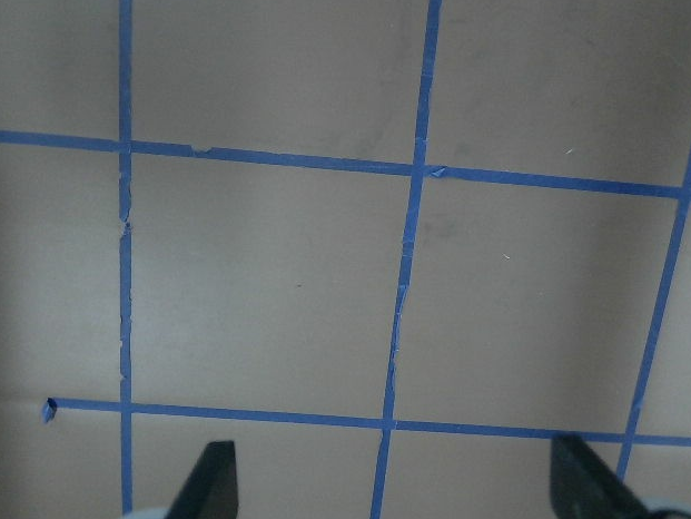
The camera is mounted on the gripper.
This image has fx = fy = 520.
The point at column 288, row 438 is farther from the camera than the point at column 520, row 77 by 67 millimetres.
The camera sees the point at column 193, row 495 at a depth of 116 millimetres.
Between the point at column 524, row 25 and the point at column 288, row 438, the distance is 412 millimetres.
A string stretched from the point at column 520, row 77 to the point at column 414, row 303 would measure 207 millimetres.
